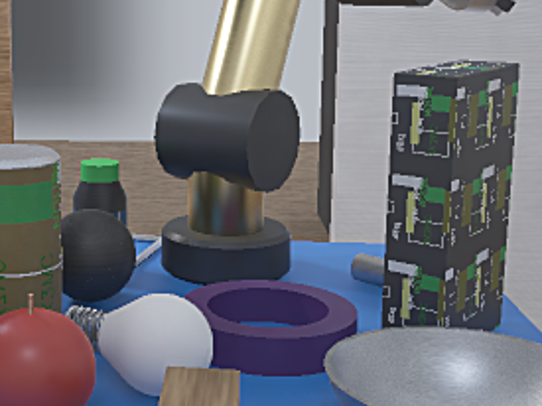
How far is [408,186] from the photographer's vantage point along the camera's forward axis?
0.63 m

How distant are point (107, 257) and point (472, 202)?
23.7 cm

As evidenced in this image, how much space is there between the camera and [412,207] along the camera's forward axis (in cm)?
63.2

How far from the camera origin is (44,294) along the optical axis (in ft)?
2.07

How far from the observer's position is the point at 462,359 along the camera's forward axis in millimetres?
589

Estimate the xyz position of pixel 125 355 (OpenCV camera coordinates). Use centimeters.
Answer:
(-7.9, 8.4, 55.3)

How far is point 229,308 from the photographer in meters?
0.69

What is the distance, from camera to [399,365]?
0.58 m

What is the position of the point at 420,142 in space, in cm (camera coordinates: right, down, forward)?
(8.5, -3.5, 62.2)

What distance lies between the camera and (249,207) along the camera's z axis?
785 mm

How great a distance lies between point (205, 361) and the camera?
564mm
